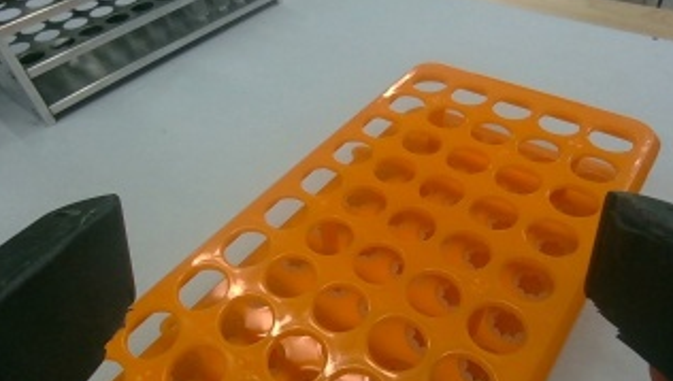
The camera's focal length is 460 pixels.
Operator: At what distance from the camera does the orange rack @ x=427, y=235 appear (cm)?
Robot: 18.0 centimetres
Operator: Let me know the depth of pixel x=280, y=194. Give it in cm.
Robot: 19.3 centimetres
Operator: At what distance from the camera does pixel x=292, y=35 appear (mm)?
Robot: 405 millimetres
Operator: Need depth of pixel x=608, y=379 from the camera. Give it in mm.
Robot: 180 millimetres
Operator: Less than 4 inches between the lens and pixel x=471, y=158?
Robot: No
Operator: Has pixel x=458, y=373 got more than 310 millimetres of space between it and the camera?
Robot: No
